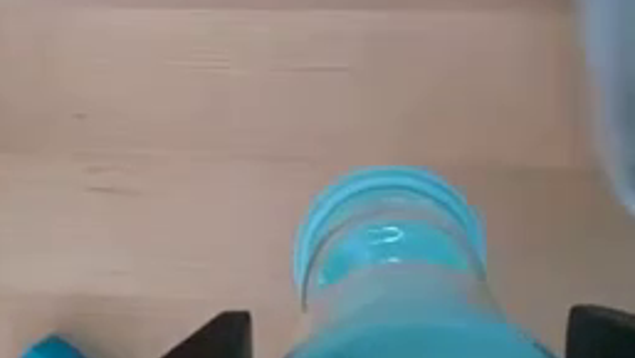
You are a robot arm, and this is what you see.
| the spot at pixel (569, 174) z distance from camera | 24cm. |
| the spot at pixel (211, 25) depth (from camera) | 25cm. |
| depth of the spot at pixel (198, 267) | 26cm. |
